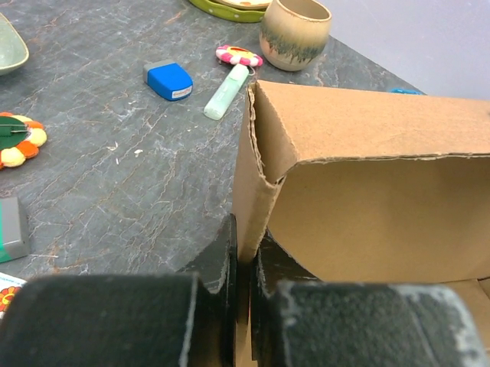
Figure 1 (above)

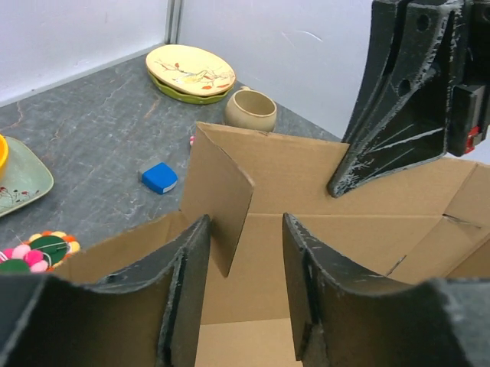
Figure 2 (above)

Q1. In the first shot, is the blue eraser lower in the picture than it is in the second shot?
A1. no

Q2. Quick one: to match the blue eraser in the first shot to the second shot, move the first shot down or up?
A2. down

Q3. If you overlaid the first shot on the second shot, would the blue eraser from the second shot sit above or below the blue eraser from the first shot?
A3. below

